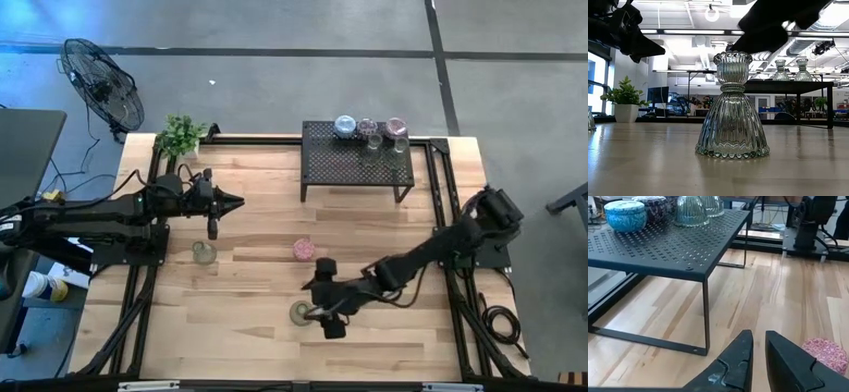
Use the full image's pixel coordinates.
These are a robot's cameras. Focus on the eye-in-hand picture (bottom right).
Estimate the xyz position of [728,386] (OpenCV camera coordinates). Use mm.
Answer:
(3, 23, 58)

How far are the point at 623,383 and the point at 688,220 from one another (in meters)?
0.287

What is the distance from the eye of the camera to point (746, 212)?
0.515 metres

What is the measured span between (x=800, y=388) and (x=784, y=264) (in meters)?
0.578

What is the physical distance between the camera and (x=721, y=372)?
2.58 inches

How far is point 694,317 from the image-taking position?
1.384 ft

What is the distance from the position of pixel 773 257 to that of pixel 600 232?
0.423 m

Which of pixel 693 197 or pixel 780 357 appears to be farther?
pixel 693 197

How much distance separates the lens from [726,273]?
565 millimetres

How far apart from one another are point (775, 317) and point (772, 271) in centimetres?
18.9

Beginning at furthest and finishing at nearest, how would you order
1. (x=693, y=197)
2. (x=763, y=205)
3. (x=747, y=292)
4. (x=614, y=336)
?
1. (x=763, y=205)
2. (x=747, y=292)
3. (x=693, y=197)
4. (x=614, y=336)

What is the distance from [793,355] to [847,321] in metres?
0.390

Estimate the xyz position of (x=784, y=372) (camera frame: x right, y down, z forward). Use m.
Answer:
(0.021, 0.026, 0.073)

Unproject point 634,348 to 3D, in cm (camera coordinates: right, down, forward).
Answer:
(-12.7, 8.3, 36.0)

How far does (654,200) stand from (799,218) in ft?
1.271

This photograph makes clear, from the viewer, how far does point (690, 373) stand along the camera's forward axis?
1.041ft

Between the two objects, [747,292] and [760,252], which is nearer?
[747,292]

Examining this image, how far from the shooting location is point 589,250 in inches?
13.06

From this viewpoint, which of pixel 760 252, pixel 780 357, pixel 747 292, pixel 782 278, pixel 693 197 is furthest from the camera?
pixel 760 252

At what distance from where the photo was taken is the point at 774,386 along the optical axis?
8.4cm

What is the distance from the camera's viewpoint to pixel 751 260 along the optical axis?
2.064ft

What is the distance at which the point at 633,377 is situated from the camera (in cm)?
31.5
